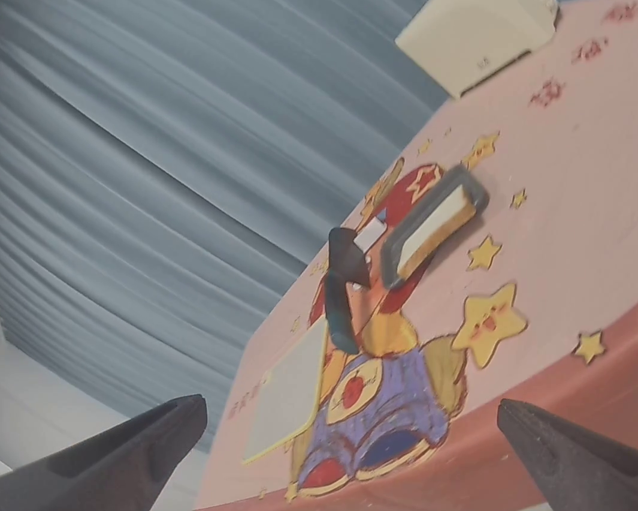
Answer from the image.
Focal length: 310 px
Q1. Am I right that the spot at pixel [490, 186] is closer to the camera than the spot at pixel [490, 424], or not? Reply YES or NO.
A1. NO.

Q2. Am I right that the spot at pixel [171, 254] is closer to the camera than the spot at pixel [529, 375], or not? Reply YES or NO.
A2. NO.

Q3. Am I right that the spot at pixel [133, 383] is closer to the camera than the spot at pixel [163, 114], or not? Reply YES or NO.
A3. NO.

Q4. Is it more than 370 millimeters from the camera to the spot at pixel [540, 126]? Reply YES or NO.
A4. NO.

